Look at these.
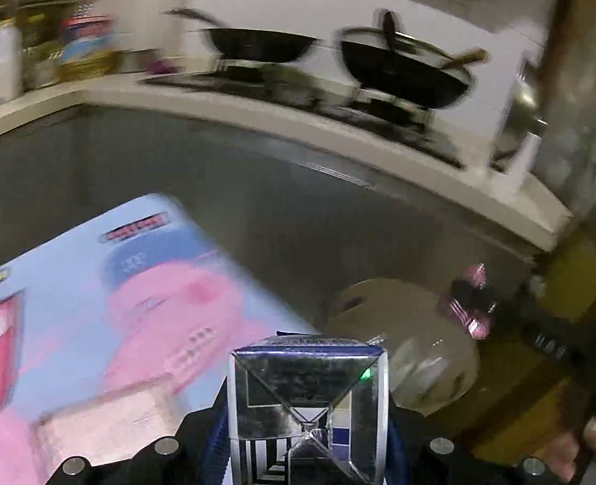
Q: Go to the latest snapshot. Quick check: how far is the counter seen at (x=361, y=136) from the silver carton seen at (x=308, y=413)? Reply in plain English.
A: In the real scene, the counter seen at (x=361, y=136) and the silver carton seen at (x=308, y=413) are separated by 53.8 centimeters, point to point.
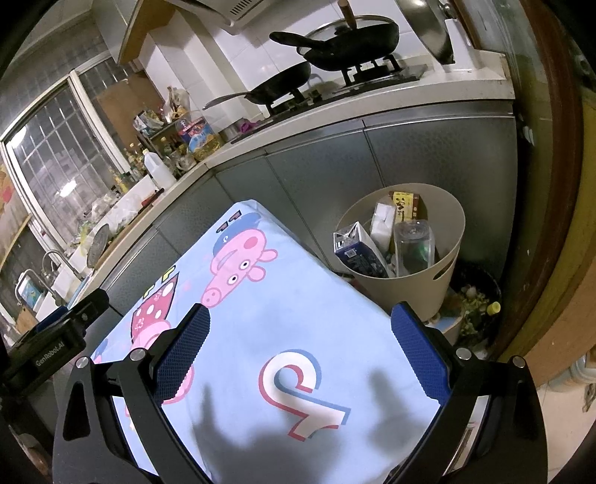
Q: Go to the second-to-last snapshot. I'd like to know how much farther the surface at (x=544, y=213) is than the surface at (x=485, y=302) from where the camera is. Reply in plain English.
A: Measured from the camera, the surface at (x=544, y=213) sits behind the surface at (x=485, y=302) by 34.3 centimeters.
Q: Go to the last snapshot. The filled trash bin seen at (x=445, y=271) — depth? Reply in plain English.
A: The estimated depth of the filled trash bin seen at (x=445, y=271) from the camera is 27.0 centimeters.
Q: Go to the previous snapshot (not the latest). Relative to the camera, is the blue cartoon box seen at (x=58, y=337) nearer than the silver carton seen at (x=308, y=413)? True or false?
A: False.
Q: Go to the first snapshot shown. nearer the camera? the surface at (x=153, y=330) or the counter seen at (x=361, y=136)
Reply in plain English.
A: Measured from the camera, the closer of the surface at (x=153, y=330) and the counter seen at (x=361, y=136) is the surface at (x=153, y=330).
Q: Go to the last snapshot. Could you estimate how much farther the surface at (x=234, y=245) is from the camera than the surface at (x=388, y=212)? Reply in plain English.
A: The distance from the camera to the surface at (x=234, y=245) exceeds that to the surface at (x=388, y=212) by 11.3 centimeters.
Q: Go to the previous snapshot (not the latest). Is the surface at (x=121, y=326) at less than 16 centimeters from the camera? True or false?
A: False.
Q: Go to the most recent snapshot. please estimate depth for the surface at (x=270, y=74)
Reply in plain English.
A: The range from the camera to the surface at (x=270, y=74) is 100.0 centimeters.
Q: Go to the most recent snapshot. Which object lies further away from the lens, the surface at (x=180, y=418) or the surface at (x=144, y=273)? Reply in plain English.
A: Comparing how far the surface at (x=180, y=418) and the surface at (x=144, y=273) are from the camera, the farther is the surface at (x=144, y=273).
